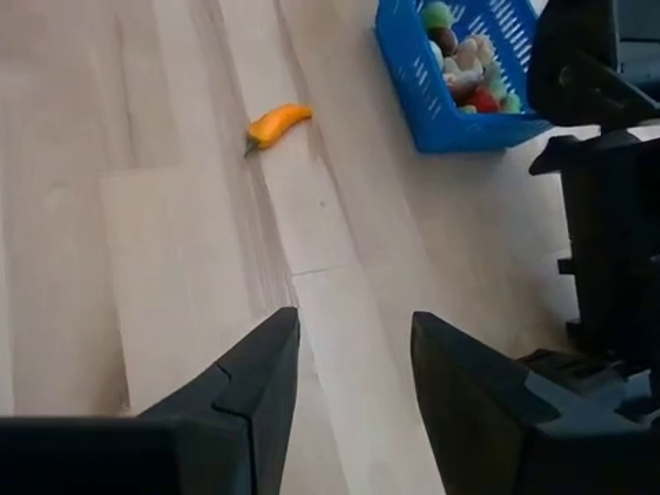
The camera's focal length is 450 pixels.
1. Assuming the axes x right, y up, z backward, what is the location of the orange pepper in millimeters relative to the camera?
(-31, 76, -278)
